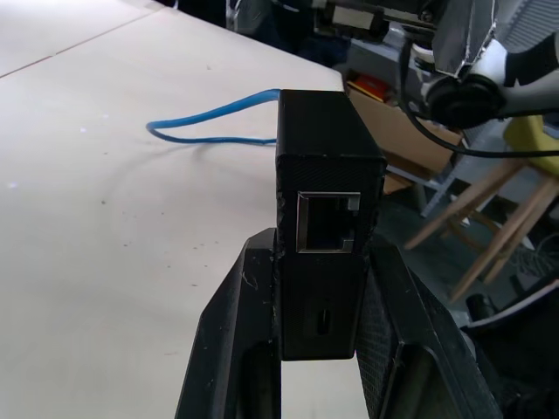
What's the depth to the spot at pixel (168, 146)?
12.5 inches from the camera.

What's the depth to the spot at pixel (533, 110)?
12.1 inches from the camera.

What's the depth to the spot at pixel (170, 173)?
11.5 inches from the camera.

